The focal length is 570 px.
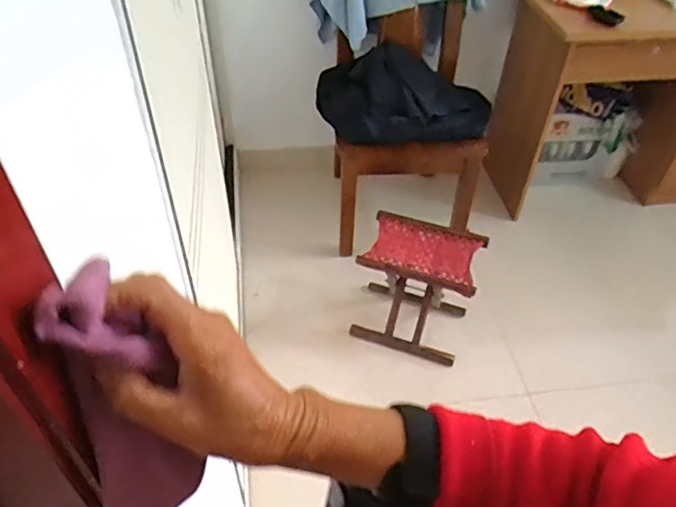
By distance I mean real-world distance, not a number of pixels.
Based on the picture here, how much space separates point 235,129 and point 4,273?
1.93 meters

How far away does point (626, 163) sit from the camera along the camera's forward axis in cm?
227.0

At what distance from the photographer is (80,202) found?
57.8cm

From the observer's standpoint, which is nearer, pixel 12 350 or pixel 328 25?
pixel 12 350

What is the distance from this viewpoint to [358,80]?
1.85 meters

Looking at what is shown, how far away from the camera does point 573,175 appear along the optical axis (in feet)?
7.53

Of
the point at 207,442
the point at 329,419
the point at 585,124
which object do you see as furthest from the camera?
the point at 585,124

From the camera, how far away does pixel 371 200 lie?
182.0 centimetres

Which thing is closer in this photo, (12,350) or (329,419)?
(12,350)

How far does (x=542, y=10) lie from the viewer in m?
1.78

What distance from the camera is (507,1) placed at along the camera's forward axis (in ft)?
6.06

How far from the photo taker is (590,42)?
167.1 centimetres

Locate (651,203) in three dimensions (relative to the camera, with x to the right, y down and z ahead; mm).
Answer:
(1286, -206, 2335)

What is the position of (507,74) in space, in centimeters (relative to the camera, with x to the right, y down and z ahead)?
(61.0, -64.6, 205.4)

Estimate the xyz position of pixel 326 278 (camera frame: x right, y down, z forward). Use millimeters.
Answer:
(-36, 79, 1808)

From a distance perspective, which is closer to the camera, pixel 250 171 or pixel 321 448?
pixel 321 448

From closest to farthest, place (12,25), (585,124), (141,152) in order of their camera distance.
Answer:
(12,25)
(141,152)
(585,124)

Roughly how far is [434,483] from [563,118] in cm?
199.9

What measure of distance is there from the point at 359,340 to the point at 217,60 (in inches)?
42.58

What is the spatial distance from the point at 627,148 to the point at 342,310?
4.369ft

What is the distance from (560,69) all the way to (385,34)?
1.893 ft

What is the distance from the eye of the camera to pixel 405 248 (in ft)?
5.10

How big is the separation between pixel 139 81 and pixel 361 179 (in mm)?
1261
